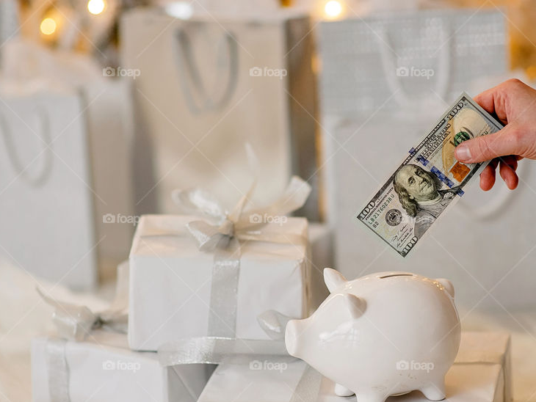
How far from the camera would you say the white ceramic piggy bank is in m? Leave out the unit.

1.11

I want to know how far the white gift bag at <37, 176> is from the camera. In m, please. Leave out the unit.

1.87

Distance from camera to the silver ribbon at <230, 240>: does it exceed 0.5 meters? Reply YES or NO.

YES

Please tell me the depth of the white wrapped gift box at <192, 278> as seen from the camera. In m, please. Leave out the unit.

1.22

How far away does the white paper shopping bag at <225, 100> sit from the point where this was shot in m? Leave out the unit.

1.85

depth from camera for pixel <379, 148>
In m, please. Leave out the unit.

1.66

